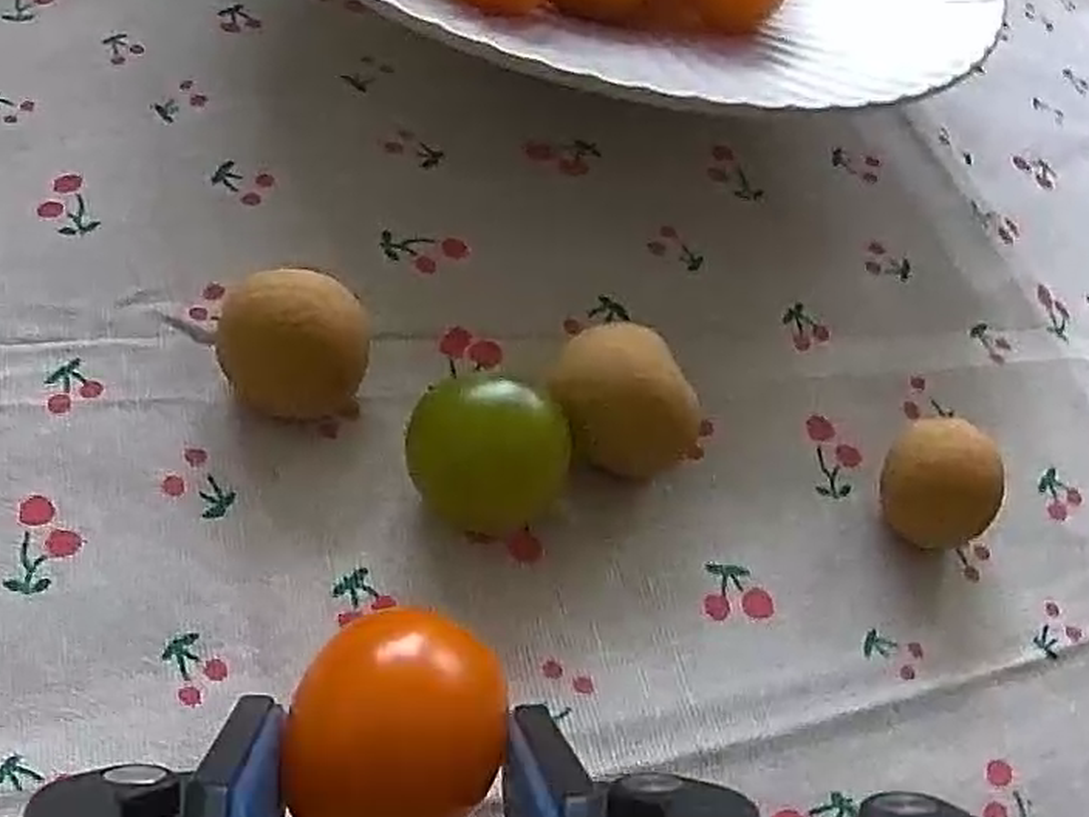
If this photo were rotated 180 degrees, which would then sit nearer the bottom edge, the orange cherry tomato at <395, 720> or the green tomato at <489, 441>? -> The green tomato.
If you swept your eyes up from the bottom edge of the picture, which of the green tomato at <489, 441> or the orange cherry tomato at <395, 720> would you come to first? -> The orange cherry tomato.
